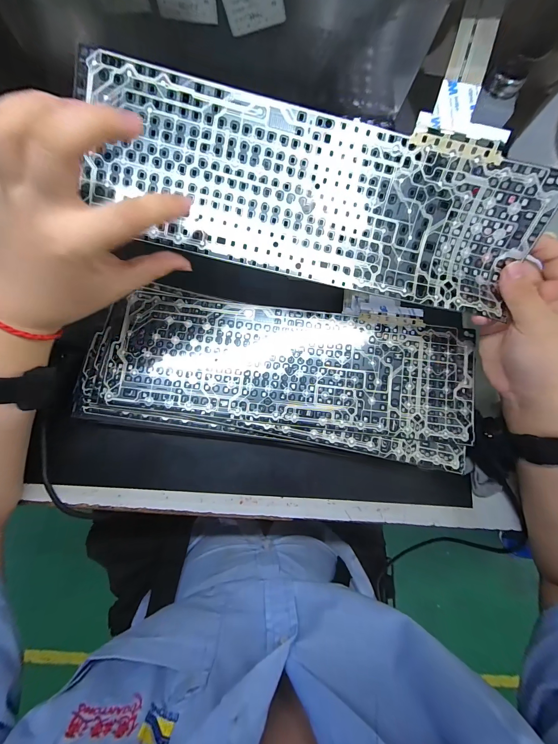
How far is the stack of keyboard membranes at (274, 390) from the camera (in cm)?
29.8
